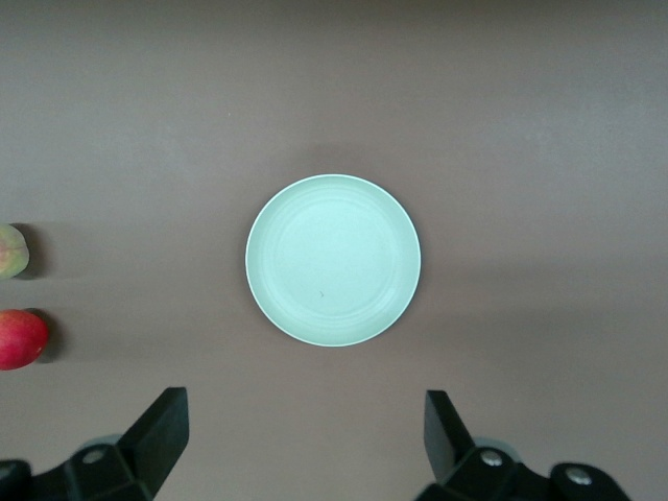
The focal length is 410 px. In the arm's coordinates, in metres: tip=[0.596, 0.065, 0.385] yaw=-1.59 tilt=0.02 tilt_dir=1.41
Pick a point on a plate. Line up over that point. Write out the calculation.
Plate: pixel (332, 247)
Spot straight below the gripper: (332, 265)
Error right in the picture ≈ 0.001 m
Error up in the picture ≈ 0.023 m
Picture right, in the arm's axes = (cos(yaw), sin(yaw)) = (cos(-1.59), sin(-1.59)) = (-0.019, -1.000)
Picture up, in the arm's axes = (-sin(yaw), cos(yaw)) = (1.000, -0.019)
Move = error right · picture right + error up · picture up = 0.001 · (-0.019, -1.000) + 0.023 · (1.000, -0.019) = (0.023, -0.001) m
New position = tip + move = (0.596, 0.065) + (0.023, -0.001) = (0.619, 0.064) m
Distance to move = √(0.023² + (-0.001)²) = 0.023 m
Lined up to begin with (within 0.02 m)? 0.023 ≥ 0.02, so no
